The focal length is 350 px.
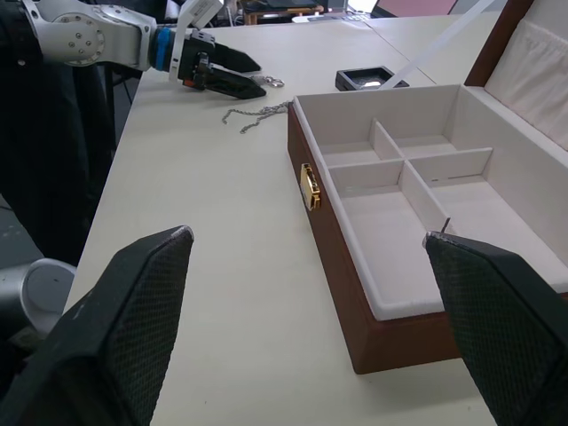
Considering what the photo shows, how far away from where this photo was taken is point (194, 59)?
40.2 centimetres

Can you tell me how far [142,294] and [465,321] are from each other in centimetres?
7.4

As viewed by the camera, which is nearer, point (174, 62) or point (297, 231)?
point (297, 231)

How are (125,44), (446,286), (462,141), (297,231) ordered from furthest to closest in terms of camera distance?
(125,44), (462,141), (297,231), (446,286)

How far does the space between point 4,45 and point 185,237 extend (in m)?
0.380

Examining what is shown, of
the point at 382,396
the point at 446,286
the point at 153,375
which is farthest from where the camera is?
the point at 382,396

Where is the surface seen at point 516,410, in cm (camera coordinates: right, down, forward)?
(4.5, 3.8, 6.6)

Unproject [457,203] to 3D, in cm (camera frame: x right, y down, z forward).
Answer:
(14.1, -0.7, 27.7)

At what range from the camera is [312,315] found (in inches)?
8.12

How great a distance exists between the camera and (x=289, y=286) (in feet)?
0.728

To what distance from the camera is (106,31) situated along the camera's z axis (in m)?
0.369

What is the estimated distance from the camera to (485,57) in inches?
12.25

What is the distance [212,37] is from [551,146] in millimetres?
376

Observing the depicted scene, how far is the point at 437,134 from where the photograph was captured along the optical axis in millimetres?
343

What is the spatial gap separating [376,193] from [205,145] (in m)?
0.175

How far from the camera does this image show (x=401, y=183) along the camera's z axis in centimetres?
28.4

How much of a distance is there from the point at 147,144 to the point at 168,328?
30.7cm

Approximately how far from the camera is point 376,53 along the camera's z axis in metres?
0.538

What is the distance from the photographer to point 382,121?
1.073 feet

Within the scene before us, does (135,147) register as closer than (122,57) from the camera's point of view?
Yes

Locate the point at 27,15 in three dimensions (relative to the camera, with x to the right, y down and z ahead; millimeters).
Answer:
(-250, -193, 333)

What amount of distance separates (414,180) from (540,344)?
0.219m

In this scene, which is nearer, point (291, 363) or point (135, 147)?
point (291, 363)
